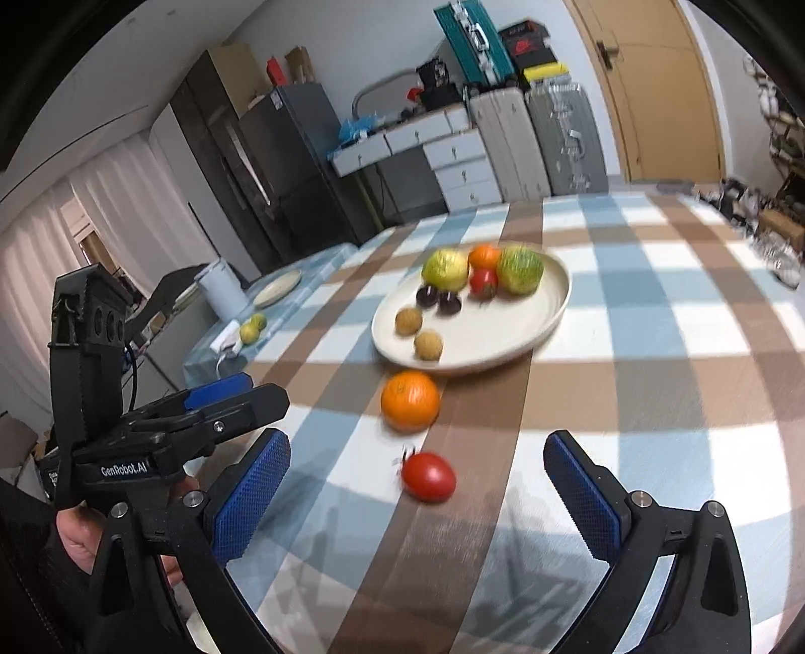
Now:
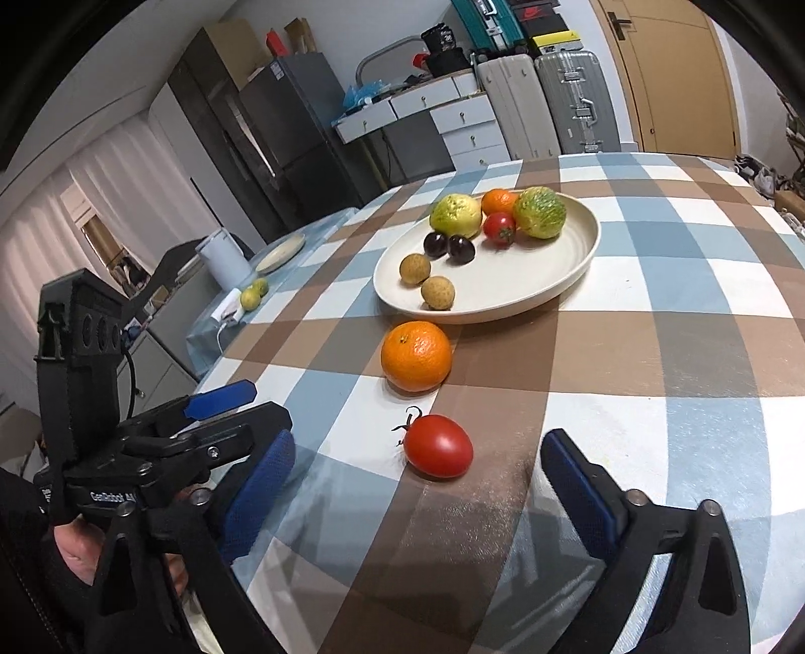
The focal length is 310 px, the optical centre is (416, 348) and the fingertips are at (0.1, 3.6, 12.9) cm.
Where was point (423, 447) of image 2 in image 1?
[416, 476]
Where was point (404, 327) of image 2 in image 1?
[400, 377]
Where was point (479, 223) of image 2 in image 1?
[466, 277]
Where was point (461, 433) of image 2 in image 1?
[447, 466]
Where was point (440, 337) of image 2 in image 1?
[430, 385]
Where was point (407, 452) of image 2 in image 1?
[403, 479]
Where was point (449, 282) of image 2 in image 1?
[438, 337]
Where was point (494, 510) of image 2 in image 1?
[473, 526]
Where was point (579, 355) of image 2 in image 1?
[547, 399]
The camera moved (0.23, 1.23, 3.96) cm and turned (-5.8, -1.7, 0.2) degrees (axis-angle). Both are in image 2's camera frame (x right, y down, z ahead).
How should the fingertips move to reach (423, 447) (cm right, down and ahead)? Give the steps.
In image 1: (416, 476)
Lens distortion: small
With the camera's turn undone = (416, 476) rotated by (5.8, 1.7, -0.2) degrees = (425, 441)
Disparity in y = 441 − 447 = -6 px, too small to triangulate
Estimated depth ≈ 13.8 cm
Right of the camera ≈ 0.3 cm
Down from the camera ≈ 4.6 cm
From the fingertips = (right, down, depth) − fingertips = (0.3, 4.6, 13.8) − (0.1, 3.6, 12.9) = (0.2, 1.0, 0.9) cm
Would closing now pinch that exact spot? maybe
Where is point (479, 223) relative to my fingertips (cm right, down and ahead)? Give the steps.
In image 1: (466, 277)
Lens distortion: too large to triangulate
Estimated depth ≈ 29.4 cm
Right of the camera ≈ 6.5 cm
Down from the camera ≈ -12.8 cm
From the fingertips = (right, down, depth) − fingertips = (6.5, -12.8, 29.4) − (0.1, 3.6, 12.9) = (6.4, -16.4, 16.5) cm
Would closing now pinch that exact spot? no
